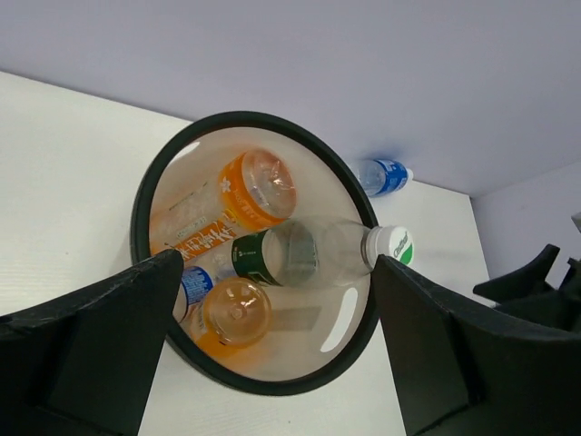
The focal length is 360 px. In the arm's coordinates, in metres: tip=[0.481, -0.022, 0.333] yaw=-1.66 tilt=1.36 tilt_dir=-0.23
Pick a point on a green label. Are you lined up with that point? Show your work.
Green label: pixel (251, 258)
Going straight down, the gripper lands at: (124, 335)
Gap right in the image ≈ 0.053 m
Gap up in the image ≈ 0.047 m
Image right, in the arm's axes = (cos(yaw), sin(yaw)) = (cos(-1.66), sin(-1.66)) = (-0.089, -0.996)
Image up, in the arm's axes = (-sin(yaw), cos(yaw)) = (0.996, -0.089)
Move = gap right × image right + gap up × image up = 0.053 × (-0.089, -0.996) + 0.047 × (0.996, -0.089) = (0.042, -0.057) m
Target = tip + move = (0.481, -0.022) + (0.042, -0.057) = (0.523, -0.079) m
Length of the move = √(0.042² + (-0.057)²) = 0.071 m
Lined up (within 0.02 m)? 0.071 ≥ 0.02, so no
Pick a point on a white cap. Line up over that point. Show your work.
White cap: pixel (393, 244)
Going straight down, the gripper lands at: (124, 335)
Gap right in the image ≈ 0.130 m
Gap up in the image ≈ 0.051 m
Image right, in the arm's axes = (cos(yaw), sin(yaw)) = (cos(-1.66), sin(-1.66)) = (-0.089, -0.996)
Image up, in the arm's axes = (-sin(yaw), cos(yaw)) = (0.996, -0.089)
Move = gap right × image right + gap up × image up = 0.130 × (-0.089, -0.996) + 0.051 × (0.996, -0.089) = (0.039, -0.134) m
Target = tip + move = (0.481, -0.022) + (0.039, -0.134) = (0.520, -0.156) m
Length of the move = √(0.039² + (-0.134)²) = 0.140 m
Lined up already (within 0.02 m)? 0.140 ≥ 0.02, so no
